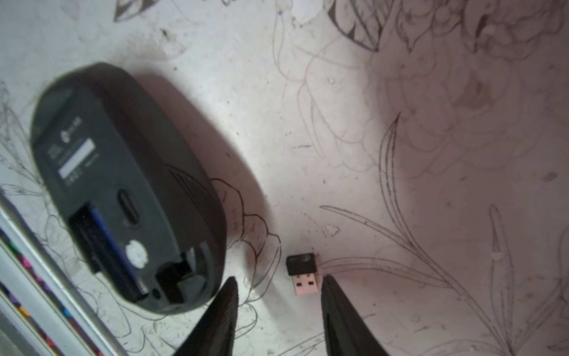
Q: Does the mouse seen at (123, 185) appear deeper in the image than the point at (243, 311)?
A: Nope.
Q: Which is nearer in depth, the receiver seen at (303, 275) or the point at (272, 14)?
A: The point at (272, 14).
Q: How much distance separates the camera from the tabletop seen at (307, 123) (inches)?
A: 3.4 inches.
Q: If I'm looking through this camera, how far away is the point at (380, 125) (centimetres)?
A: 8.3 centimetres.
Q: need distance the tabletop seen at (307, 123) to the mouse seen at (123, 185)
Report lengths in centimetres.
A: 7.1 centimetres.
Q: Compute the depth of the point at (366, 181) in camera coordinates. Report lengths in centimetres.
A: 8.9 centimetres.
